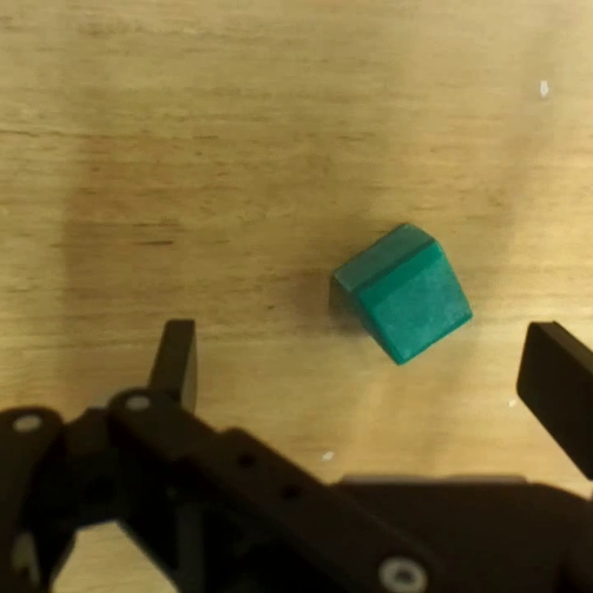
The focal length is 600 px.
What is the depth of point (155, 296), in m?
0.208
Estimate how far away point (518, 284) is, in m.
0.237
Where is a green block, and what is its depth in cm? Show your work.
Position in the image: (415, 304)
Edge pixels: (368, 247), (433, 344)
Size in the image = sqrt((433 - 368)^2 + (344 - 247)^2) = 117 px
Actual size ≈ 4.0 cm
Distance = focal length * actual size / size in the image = 600 * 4.0 / 117 = 20.5 cm
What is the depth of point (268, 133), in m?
0.195
